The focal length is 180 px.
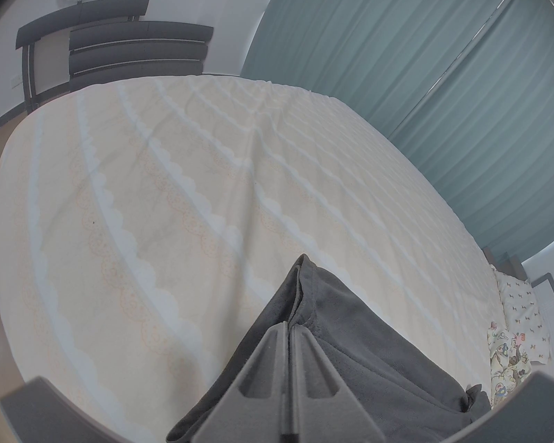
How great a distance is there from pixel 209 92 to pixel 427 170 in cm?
148.6

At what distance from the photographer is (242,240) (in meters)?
0.16

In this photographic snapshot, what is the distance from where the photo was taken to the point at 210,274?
0.448 feet

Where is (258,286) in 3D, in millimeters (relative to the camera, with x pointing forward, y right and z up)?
(148, -16, -56)

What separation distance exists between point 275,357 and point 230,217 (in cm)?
13.6

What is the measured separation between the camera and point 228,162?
22.4cm

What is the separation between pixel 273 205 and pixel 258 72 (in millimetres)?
2075

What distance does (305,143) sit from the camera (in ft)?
1.14

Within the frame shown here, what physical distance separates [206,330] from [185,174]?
0.16 meters

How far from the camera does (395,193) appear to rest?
41.1cm

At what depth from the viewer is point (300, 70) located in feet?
4.41

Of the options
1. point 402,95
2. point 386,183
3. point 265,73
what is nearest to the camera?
point 386,183

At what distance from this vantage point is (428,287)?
0.24 metres

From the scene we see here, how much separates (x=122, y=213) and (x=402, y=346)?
12.91 inches

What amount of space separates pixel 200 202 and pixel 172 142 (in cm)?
11.0

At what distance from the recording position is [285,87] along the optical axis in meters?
0.59

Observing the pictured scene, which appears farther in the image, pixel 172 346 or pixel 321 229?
pixel 321 229

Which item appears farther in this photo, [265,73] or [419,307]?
[265,73]

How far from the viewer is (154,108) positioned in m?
0.24

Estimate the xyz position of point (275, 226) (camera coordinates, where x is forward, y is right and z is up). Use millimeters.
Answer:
(194, -2, -5)

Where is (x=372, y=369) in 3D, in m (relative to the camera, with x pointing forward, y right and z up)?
(0.129, 0.094, -0.145)

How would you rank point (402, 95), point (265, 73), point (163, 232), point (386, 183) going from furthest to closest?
1. point (265, 73)
2. point (402, 95)
3. point (386, 183)
4. point (163, 232)

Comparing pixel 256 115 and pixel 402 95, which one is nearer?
pixel 256 115
